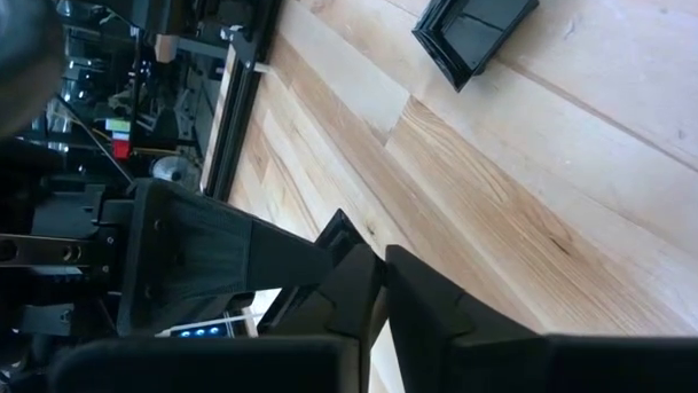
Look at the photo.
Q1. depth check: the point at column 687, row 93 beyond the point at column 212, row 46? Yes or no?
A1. no

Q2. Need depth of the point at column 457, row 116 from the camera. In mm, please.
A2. 222 mm

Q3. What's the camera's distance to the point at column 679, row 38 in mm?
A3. 137 mm

